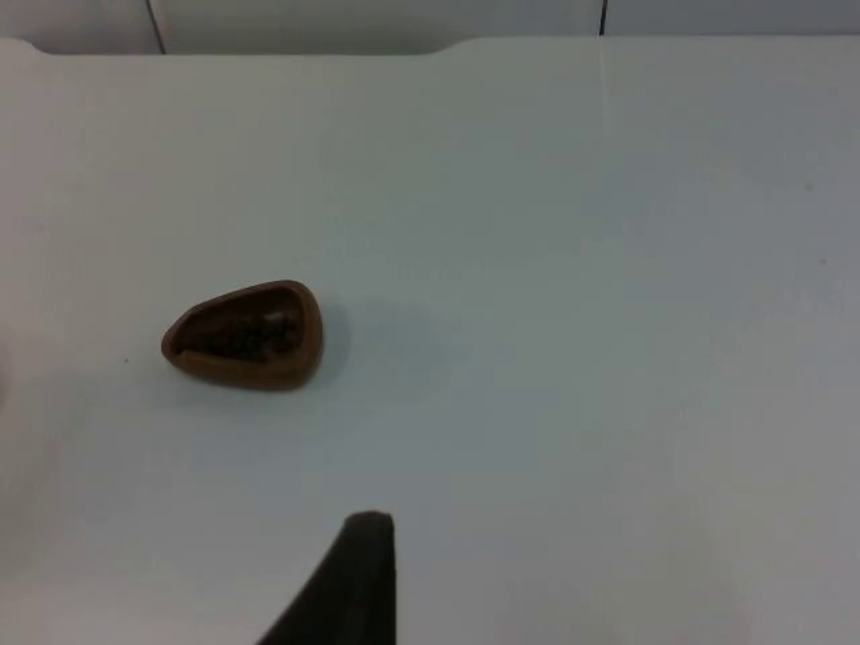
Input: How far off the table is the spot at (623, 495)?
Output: ~0.000 metres
